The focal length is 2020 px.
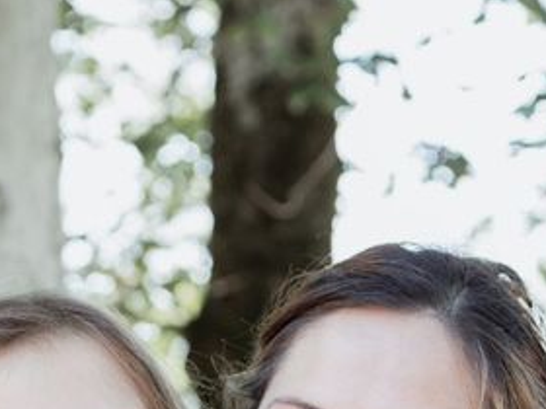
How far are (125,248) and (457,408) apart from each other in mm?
3911

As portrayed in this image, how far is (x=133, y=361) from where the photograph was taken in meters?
2.89

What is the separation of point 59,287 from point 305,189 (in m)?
1.92

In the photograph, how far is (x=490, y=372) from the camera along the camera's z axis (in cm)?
287

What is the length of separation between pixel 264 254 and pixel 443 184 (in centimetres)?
103

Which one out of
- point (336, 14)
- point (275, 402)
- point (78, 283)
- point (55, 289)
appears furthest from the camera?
point (78, 283)

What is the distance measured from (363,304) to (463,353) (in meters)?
0.16

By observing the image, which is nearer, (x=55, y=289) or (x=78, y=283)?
(x=55, y=289)

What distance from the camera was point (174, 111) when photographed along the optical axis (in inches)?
283

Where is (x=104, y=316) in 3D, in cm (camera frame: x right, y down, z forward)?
(-25, 16, 297)

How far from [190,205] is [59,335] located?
13.7ft

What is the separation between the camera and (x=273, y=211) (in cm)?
564

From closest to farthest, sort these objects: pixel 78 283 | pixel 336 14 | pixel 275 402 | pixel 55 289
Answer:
pixel 275 402
pixel 55 289
pixel 336 14
pixel 78 283

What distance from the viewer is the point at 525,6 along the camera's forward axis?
460cm

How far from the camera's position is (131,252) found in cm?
665

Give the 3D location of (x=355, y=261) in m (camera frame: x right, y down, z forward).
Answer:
(0.12, 0.09, 3.05)

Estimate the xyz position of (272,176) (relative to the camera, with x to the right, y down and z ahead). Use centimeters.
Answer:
(0, -8, 569)

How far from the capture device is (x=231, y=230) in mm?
5720

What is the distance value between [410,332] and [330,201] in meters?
2.78

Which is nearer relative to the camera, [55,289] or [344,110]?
[55,289]

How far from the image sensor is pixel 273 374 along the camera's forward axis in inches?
117

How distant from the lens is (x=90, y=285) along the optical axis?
6.43 meters
